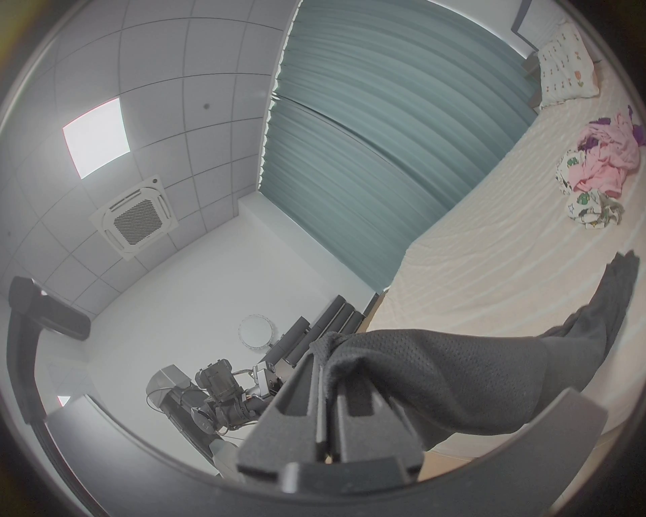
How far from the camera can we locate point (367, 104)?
1.311 m

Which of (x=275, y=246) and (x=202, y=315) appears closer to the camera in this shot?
(x=202, y=315)

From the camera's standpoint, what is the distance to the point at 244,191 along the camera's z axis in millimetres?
2877

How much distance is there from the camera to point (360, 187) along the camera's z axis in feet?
6.377

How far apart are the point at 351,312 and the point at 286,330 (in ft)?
3.237

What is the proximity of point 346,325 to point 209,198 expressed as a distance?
2813 millimetres

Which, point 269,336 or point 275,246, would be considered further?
point 275,246

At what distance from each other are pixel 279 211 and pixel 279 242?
637 millimetres

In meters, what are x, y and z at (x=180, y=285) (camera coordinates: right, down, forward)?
(-2.181, 0.412, 2.200)

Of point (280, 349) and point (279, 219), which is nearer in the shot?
point (280, 349)

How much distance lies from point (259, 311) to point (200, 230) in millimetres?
1717

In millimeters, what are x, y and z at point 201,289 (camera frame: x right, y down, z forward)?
(-1823, 462, 2294)

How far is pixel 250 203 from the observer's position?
292.5cm

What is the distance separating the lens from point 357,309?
260.1 cm

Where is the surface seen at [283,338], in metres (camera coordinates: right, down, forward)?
(-0.482, 0.993, 2.043)

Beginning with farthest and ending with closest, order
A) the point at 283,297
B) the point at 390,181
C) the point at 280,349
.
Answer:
1. the point at 283,297
2. the point at 280,349
3. the point at 390,181

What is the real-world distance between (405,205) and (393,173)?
35.8cm

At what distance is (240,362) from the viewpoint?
1.999 meters

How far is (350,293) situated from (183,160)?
291.7cm

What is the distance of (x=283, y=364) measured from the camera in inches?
78.53

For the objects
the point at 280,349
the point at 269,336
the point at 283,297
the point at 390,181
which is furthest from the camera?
the point at 283,297

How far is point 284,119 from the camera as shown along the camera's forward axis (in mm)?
1907

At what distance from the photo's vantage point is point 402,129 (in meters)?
1.296
